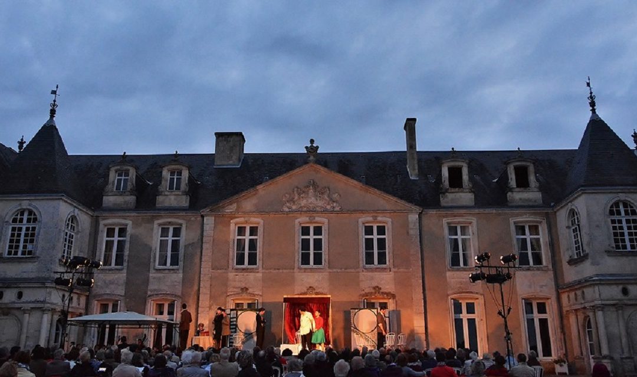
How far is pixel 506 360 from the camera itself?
17.2m

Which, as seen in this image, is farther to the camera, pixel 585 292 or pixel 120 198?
pixel 120 198

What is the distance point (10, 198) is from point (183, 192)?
5947 millimetres

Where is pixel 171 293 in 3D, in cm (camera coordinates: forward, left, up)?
(2081, 531, -379)

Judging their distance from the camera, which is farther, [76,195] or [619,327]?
[76,195]

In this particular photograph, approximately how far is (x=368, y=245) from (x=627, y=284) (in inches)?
334

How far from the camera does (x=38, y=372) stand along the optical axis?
9484 millimetres

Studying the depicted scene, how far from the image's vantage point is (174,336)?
2062cm

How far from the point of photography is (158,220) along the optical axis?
21.7 meters

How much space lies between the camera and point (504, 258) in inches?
672

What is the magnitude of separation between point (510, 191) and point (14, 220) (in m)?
17.9

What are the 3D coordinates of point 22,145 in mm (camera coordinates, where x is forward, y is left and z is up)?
(25984, 13385, 1935)

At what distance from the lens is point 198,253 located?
2122cm

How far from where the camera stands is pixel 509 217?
21.3 m

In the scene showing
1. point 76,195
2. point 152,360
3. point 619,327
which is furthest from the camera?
point 76,195

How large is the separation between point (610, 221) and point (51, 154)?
19.7 metres

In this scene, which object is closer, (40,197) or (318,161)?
(40,197)

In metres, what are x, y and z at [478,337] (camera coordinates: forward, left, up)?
(20.12, -5.61, -5.24)

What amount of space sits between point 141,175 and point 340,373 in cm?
1766

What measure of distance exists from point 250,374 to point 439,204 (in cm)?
1467

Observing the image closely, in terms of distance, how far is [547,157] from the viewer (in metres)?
24.3

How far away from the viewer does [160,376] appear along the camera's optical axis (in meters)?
8.84

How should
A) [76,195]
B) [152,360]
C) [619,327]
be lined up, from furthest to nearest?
[76,195] → [619,327] → [152,360]
